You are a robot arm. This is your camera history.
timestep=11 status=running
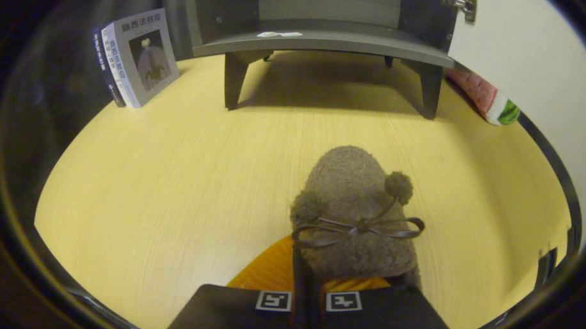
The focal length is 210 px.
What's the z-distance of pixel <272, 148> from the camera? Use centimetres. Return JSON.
{"value_cm": 26.0}
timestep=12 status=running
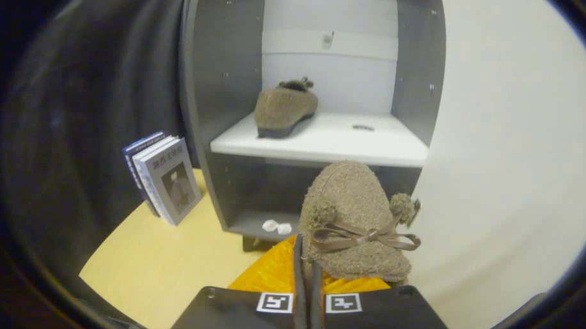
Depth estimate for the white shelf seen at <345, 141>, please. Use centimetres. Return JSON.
{"value_cm": 29.1}
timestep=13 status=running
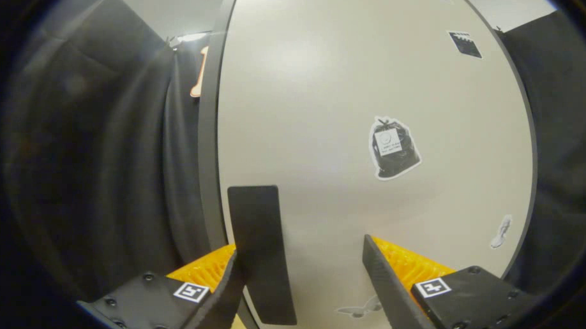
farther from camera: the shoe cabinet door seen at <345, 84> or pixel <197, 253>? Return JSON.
{"value": "pixel <197, 253>"}
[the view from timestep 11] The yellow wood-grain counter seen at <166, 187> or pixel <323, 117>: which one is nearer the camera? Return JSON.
{"value": "yellow wood-grain counter seen at <166, 187>"}
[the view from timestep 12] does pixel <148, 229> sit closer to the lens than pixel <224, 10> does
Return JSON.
{"value": false}
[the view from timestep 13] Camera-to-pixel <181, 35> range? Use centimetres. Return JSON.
{"value_cm": 80.6}
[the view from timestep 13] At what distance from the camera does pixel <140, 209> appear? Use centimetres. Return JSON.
{"value_cm": 61.7}
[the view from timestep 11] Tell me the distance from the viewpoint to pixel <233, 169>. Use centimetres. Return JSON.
{"value_cm": 23.9}
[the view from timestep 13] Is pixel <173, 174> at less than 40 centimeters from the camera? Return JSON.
{"value": false}
